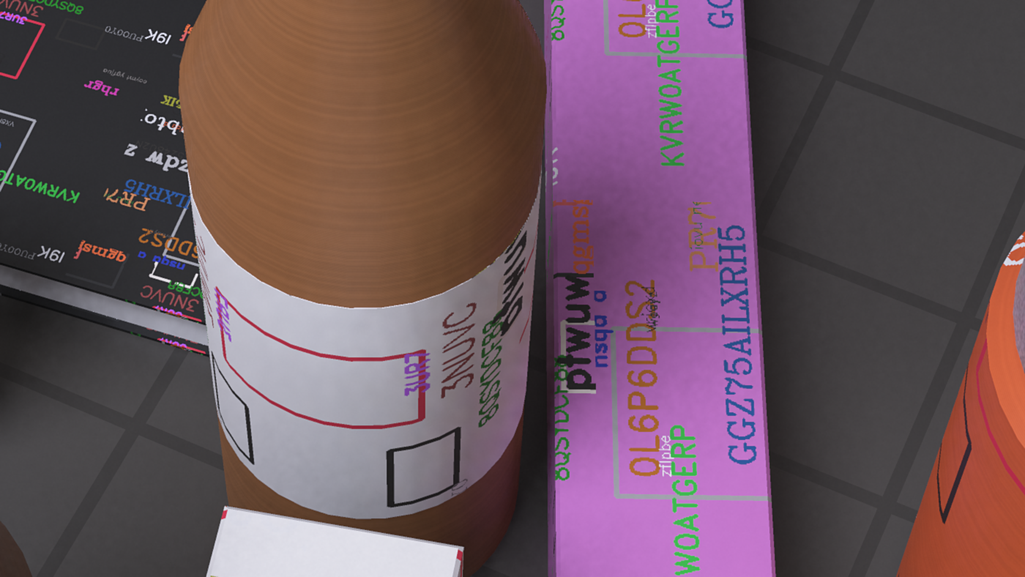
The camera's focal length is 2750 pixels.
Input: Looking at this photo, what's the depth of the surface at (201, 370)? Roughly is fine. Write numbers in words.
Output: Fifty-eight centimetres
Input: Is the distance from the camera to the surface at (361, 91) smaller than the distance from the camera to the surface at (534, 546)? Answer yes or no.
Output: Yes
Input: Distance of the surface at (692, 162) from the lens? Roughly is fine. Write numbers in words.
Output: Fifty-seven centimetres
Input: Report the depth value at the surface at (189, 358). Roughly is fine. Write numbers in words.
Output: Fifty-eight centimetres
